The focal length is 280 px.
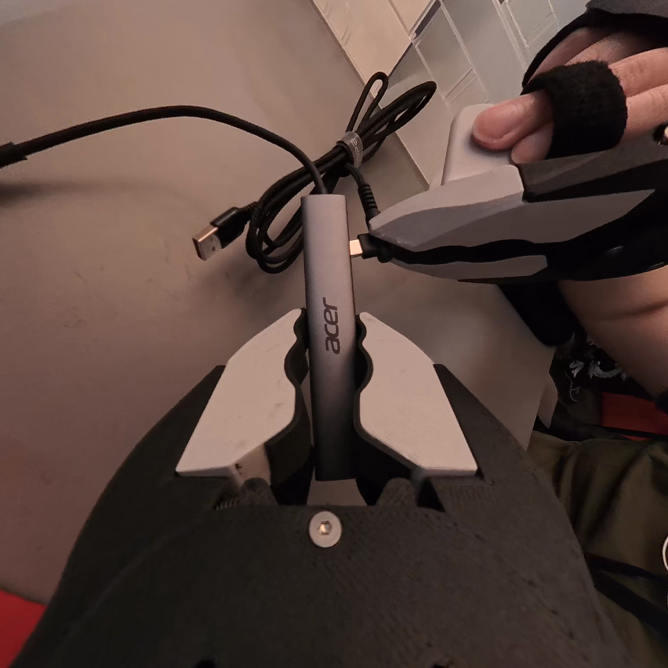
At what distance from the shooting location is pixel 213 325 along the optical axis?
0.164 meters

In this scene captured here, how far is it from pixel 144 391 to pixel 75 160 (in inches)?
4.81

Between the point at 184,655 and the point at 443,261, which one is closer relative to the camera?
the point at 184,655

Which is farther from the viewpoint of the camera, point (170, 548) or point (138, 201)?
point (138, 201)

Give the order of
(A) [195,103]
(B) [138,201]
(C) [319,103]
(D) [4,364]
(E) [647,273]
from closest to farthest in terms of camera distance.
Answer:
(D) [4,364]
(B) [138,201]
(A) [195,103]
(C) [319,103]
(E) [647,273]

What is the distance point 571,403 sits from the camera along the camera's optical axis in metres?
1.808

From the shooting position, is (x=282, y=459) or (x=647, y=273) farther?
(x=647, y=273)

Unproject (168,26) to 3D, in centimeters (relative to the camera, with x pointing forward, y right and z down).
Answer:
(17.2, -10.2, -18.9)

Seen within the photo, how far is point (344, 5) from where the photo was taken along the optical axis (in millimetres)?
217

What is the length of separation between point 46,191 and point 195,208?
0.211ft

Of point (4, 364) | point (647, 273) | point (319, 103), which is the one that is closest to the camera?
point (4, 364)

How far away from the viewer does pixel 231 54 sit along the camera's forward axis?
191mm

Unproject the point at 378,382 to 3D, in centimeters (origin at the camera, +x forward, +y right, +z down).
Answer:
(8.7, 1.4, 1.5)

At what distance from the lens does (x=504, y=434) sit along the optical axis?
0.071 meters

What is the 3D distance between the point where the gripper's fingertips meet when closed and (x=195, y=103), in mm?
163

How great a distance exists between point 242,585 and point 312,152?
0.245 meters

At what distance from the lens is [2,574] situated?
4.46 inches

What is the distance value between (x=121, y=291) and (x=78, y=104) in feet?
0.327

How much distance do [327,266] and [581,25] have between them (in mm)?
143

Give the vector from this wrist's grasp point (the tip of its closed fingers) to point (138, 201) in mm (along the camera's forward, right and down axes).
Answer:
(9, -106, -64)

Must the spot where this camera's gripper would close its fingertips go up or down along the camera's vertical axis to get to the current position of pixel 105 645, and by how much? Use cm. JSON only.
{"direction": "down", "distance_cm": 5.2}

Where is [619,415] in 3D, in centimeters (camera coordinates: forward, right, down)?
(175.0, 178.3, 51.2)

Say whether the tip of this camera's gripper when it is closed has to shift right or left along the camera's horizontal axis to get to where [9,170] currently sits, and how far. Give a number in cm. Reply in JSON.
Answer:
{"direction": "left", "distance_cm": 14.9}

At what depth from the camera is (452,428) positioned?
2.84 inches

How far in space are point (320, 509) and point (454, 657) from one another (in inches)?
1.03

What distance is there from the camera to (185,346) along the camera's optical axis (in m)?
0.156

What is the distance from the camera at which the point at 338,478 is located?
0.112 metres
